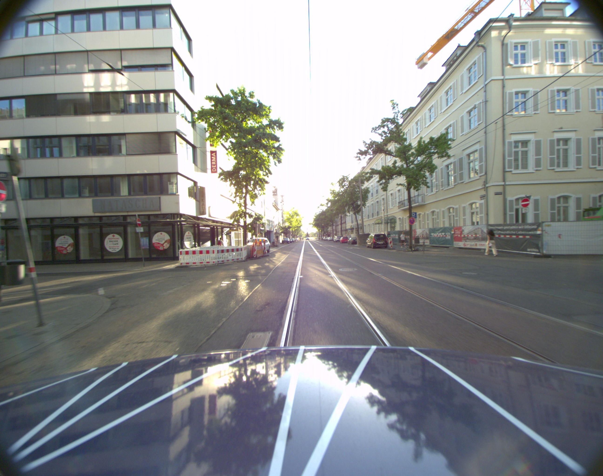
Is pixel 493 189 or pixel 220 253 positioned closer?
pixel 220 253

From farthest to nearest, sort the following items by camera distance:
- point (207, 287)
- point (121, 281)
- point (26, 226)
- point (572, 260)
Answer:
point (26, 226) > point (572, 260) > point (121, 281) > point (207, 287)

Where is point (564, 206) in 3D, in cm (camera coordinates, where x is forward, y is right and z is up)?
(1535, 1898, 247)

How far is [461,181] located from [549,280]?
1404cm

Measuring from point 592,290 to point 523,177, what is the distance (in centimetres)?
1363

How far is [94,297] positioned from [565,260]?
833 inches

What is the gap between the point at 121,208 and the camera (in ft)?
51.1

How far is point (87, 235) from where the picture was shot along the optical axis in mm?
16925

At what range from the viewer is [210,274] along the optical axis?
10.5m

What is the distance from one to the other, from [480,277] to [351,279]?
15.3ft

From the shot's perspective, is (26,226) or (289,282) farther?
(26,226)

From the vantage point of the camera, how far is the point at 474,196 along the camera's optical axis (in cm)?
1697

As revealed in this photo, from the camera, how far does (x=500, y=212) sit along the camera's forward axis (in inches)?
599

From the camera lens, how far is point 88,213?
15793mm

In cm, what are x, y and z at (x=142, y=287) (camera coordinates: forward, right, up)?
(815, -617, -182)

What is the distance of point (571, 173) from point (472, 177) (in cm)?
569

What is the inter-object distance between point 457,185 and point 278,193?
2464 inches

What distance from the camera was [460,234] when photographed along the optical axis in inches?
704

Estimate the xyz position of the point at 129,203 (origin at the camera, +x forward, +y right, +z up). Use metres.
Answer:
(15.67, -12.81, 2.73)

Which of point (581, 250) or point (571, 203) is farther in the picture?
point (571, 203)

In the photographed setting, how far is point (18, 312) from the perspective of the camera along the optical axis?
5637mm

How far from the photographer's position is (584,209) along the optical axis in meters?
15.1

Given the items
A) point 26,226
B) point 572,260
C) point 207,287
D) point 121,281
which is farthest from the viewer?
point 26,226
